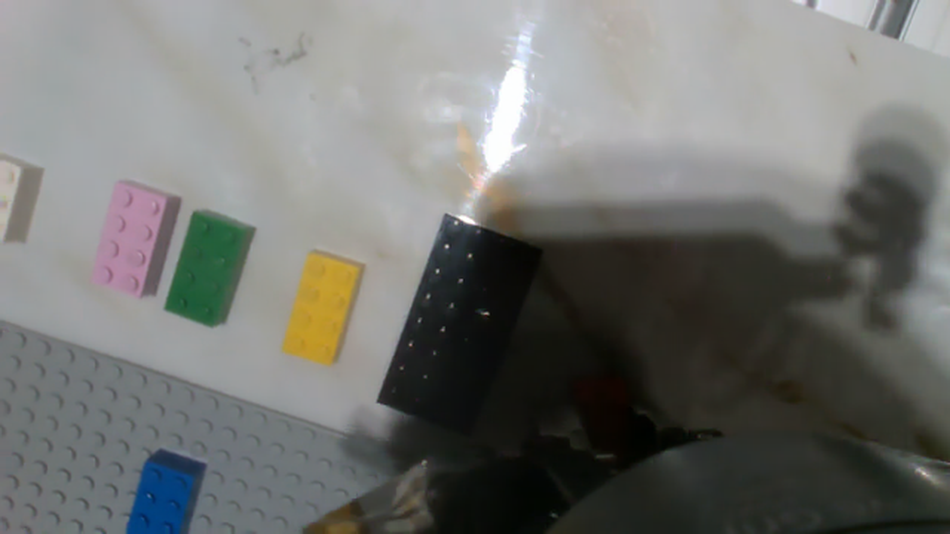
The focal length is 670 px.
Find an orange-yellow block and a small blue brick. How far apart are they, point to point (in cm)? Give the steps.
Orange-yellow block: at (331, 275), depth ≈ 23.1 cm
Small blue brick: at (172, 473), depth ≈ 24.3 cm
Difference across the image ≈ 9.3 cm
Depth difference = 24.3 − 23.1 = 1.2 cm
Total distance = √(difference across the image² + depth difference²) = √(9.3² + 1.2²) = 9.4 cm
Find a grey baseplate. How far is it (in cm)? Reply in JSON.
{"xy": [94, 410], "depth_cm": 24.9}
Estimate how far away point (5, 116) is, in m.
0.233
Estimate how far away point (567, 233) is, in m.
0.231
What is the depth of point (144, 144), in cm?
23.3
